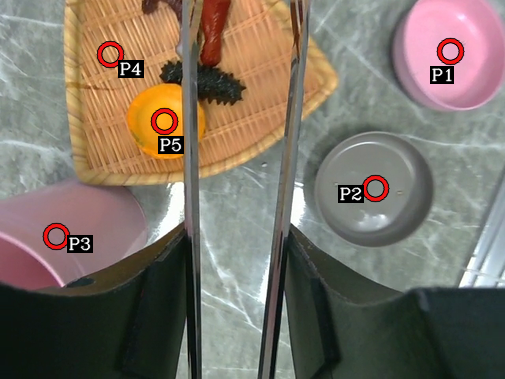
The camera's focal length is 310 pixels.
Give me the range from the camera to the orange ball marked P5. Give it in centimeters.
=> 25.8 centimetres
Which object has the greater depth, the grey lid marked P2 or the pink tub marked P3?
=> the grey lid
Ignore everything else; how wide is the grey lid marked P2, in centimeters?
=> 11.0 centimetres
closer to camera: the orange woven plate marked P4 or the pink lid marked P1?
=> the orange woven plate
